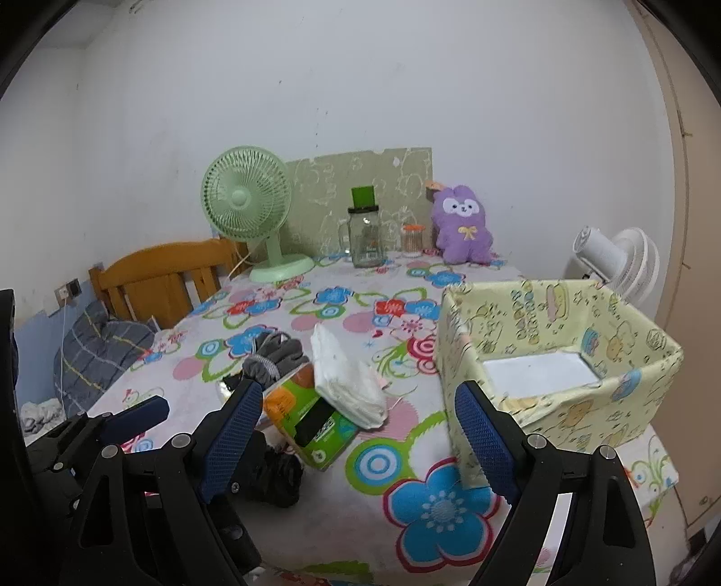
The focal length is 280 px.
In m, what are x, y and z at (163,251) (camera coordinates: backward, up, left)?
(-0.805, 0.206, 0.699)

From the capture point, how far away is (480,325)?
26.7 centimetres

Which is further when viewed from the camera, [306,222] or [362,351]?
[306,222]

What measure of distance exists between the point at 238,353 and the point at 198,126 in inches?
30.52

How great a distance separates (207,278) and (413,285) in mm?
692

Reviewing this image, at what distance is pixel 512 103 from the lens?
528mm

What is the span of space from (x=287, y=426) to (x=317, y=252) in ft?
2.184

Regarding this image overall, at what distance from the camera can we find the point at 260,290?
23.72 inches

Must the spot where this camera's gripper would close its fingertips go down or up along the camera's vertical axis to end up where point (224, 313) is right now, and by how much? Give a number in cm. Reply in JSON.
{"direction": "up", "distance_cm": 2.9}

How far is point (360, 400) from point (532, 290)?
0.204 metres

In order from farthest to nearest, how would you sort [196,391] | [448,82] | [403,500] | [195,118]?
[195,118], [448,82], [196,391], [403,500]

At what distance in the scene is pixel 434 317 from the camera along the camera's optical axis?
408 mm

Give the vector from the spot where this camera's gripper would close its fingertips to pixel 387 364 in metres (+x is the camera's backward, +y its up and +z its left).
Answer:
(-0.191, -0.029, -0.033)

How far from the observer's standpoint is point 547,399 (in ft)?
0.366

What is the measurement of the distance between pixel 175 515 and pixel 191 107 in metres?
1.030

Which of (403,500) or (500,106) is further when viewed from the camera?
(500,106)

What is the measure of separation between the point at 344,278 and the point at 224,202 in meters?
0.317

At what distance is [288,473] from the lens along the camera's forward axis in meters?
0.175

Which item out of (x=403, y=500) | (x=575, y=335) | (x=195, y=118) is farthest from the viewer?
(x=195, y=118)

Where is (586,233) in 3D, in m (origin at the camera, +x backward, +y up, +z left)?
(-0.552, 0.209, -0.627)

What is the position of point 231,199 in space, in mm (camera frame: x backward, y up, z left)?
(-513, 231, 268)

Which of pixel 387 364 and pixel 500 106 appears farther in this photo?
pixel 500 106

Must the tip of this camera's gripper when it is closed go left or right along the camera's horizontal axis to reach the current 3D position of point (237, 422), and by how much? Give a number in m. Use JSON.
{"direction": "left", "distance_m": 0.044}

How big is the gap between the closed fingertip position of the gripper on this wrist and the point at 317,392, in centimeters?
9.3

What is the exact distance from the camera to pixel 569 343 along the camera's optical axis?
258 mm

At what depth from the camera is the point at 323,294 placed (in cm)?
53.5

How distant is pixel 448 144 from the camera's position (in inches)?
24.45
